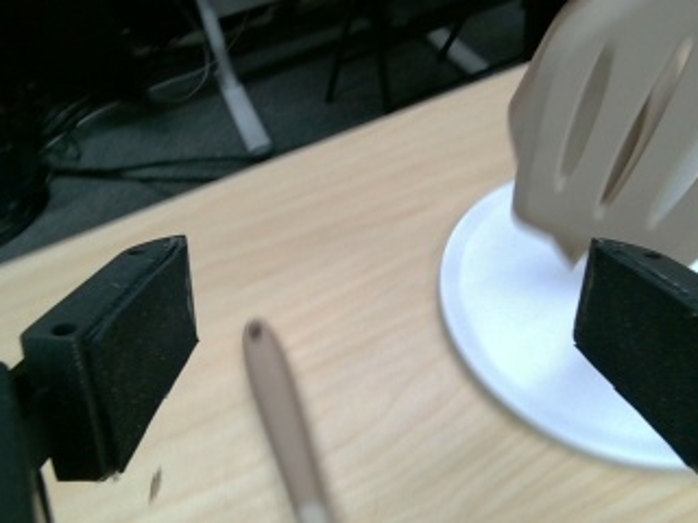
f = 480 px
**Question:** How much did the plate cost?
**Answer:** I can't tell the plate's price from a photo.

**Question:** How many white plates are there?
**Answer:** There is one white plate.

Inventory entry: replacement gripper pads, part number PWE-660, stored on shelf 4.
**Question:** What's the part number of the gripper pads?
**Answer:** The part number is PWE-660.

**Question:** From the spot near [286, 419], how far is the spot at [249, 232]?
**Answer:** The spot near [286, 419] and the spot at [249, 232] sit about 15.8cm from each other.

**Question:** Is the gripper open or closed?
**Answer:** It's open.

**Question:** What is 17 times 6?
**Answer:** 17 times 6 is 102.

